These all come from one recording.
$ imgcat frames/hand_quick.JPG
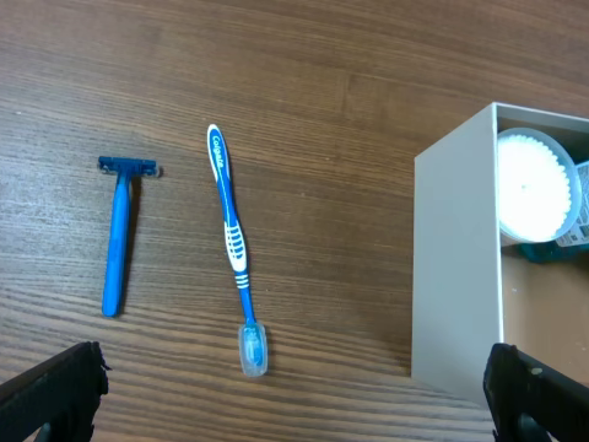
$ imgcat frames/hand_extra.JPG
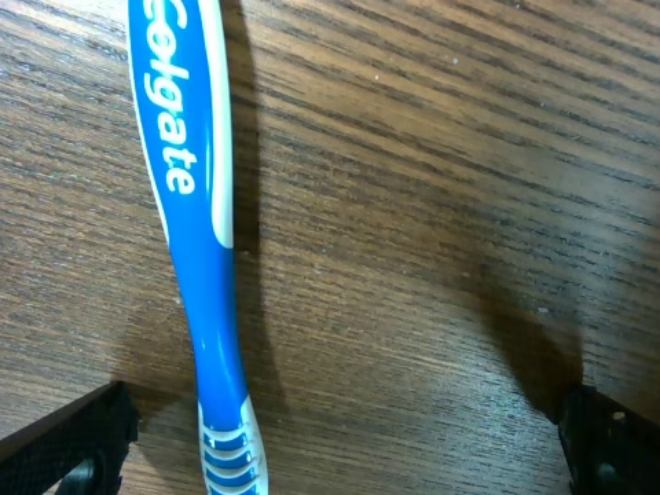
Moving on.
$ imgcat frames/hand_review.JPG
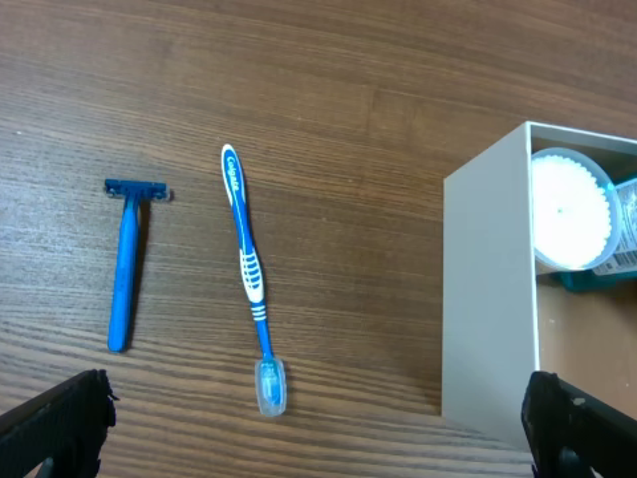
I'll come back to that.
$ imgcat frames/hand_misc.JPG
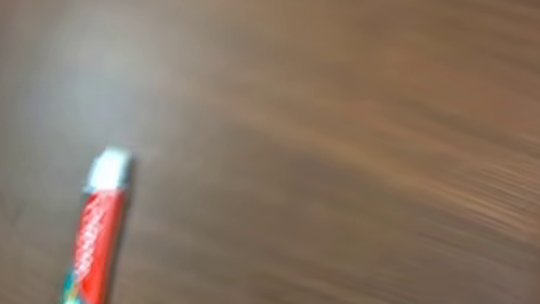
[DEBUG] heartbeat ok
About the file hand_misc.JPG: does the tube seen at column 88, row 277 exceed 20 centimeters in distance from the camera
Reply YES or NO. YES
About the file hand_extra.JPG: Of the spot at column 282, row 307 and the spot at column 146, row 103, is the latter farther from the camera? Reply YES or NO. NO
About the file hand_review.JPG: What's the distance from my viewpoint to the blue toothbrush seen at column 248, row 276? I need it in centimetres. 29.0
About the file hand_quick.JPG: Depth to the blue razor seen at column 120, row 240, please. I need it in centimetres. 27.3
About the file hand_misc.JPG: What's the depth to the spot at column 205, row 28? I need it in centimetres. 33.4
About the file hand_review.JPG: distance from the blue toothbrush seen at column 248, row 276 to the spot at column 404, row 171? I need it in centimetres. 15.0
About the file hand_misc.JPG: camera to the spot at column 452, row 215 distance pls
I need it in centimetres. 33.2
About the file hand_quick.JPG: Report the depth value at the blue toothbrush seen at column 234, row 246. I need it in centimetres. 28.9
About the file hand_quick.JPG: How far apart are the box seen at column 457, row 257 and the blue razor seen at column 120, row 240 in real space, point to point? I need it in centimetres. 22.8
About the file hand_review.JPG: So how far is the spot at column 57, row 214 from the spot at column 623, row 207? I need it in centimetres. 37.3
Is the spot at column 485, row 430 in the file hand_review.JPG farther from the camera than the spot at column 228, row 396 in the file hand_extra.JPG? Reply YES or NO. YES
